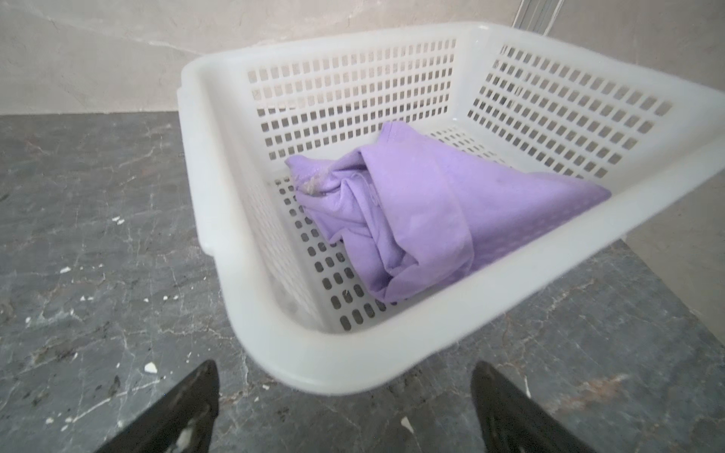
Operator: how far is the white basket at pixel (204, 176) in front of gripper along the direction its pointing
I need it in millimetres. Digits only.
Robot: 55
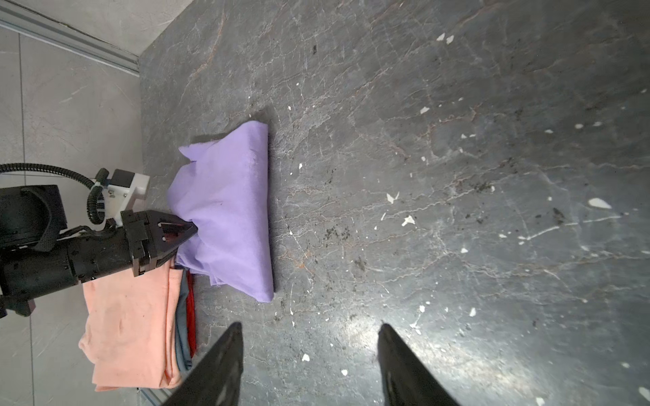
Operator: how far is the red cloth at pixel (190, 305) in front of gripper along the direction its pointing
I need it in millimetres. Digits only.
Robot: 234
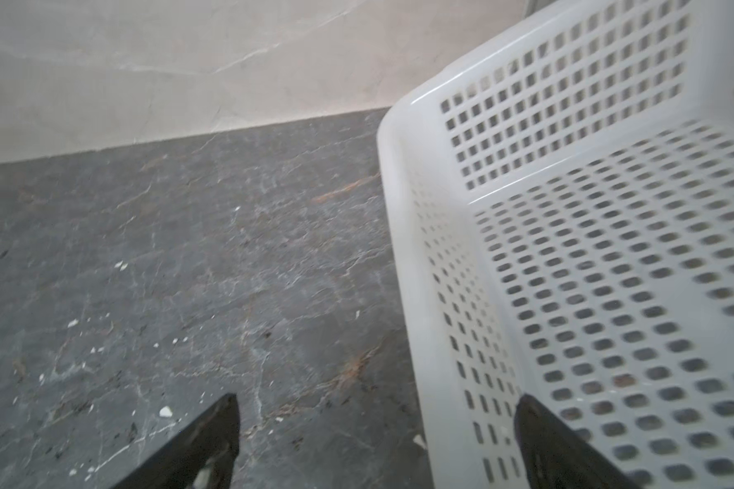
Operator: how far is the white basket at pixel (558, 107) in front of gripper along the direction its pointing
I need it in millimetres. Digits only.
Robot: 175
